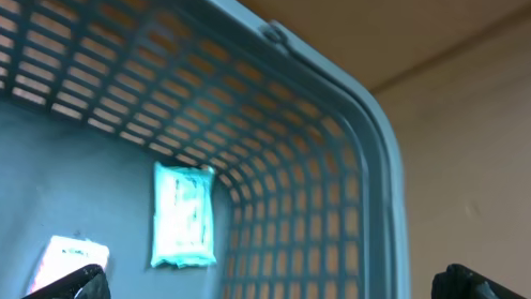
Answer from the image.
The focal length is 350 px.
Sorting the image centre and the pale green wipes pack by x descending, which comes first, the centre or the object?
The centre
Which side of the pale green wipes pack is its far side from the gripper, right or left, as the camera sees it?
Left
